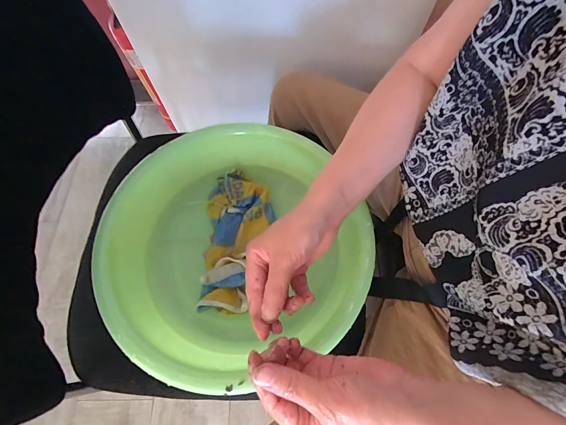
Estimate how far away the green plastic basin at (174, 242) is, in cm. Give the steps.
Endpoints: (91, 259), (375, 258)
True size: about 39.1 cm
Size in pixels = sqrt((375 - 91)^2 + (259 - 258)^2) = 284 px
Focal length: about 290 px
Depth = focal length * true size / size in pixels = 290 * 39.1 / 284 = 39.9 cm
